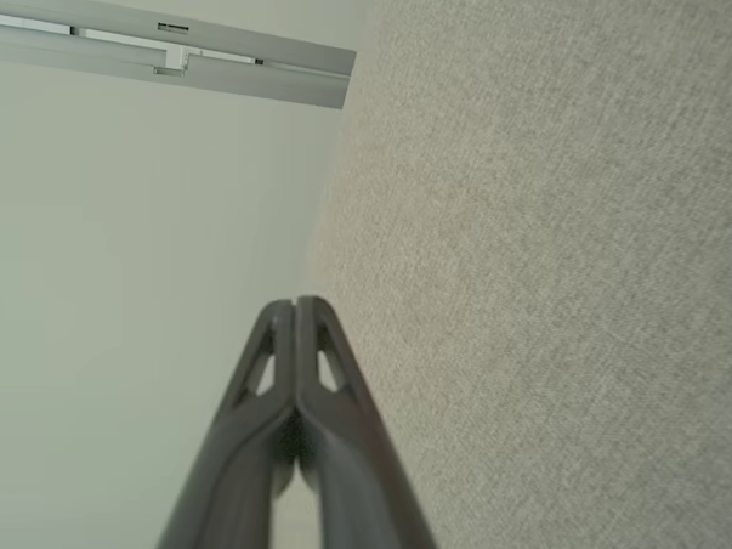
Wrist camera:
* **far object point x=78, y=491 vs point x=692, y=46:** Point x=78, y=491.
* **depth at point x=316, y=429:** 7.5 cm.
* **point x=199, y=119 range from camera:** 72.4 cm.
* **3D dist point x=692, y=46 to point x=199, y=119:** 64.3 cm.
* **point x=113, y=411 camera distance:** 93.0 cm.
